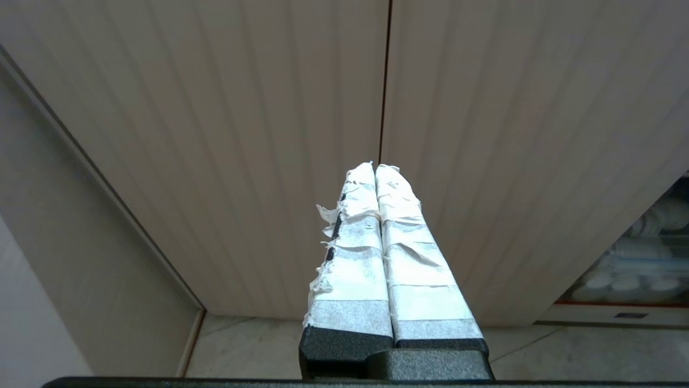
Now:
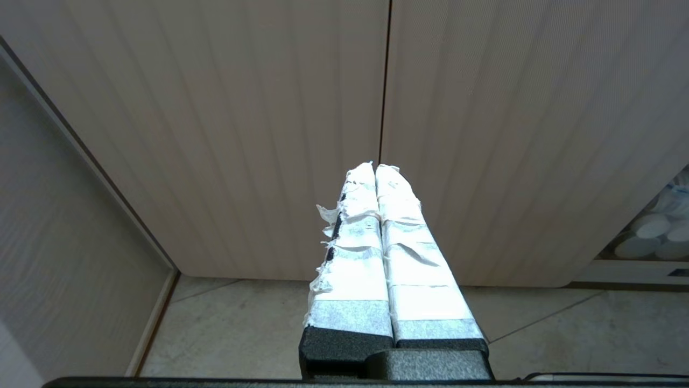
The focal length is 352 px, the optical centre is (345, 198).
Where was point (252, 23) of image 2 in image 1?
[283, 170]
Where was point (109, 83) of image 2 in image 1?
[174, 198]
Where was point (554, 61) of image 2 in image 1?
[498, 192]
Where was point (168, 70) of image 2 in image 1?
[219, 192]
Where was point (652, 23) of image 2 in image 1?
[561, 176]
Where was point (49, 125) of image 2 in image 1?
[119, 216]
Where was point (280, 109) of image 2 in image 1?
[300, 214]
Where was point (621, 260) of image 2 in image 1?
[576, 304]
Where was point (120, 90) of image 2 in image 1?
[181, 202]
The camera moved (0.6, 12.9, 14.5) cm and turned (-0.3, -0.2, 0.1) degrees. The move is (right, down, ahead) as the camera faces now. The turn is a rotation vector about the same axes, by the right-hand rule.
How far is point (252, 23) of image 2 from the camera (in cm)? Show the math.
Same point in image 1: (283, 170)
Lens distortion: small
Without the rotation = (283, 170) rotated by (0.3, 0.2, -0.1) degrees = (284, 168)
Parallax in y = 168 - 23 = 145 px
Pixels from centre = 168 - 198 = -30 px
Depth = (focal length × move down - pixels from centre × move ahead) / parallax = (352 × 12.9 - (-30) × 14.5) / 145 = (4540.8 - (-435)) / 145 = 4975.8 / 145 = 34.3 cm
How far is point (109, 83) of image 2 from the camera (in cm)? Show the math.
Same point in image 1: (174, 198)
Lens distortion: small
Without the rotation = (174, 198) rotated by (0.3, 0.2, -0.1) degrees = (176, 196)
Parallax in y = 196 - 83 = 113 px
Pixels from centre = 196 - 198 = -2 px
Depth = (focal length × move down - pixels from centre × move ahead) / parallax = (352 × 12.9 - (-2) × 14.5) / 113 = (4540.8 - (-29)) / 113 = 4569.8 / 113 = 40.4 cm
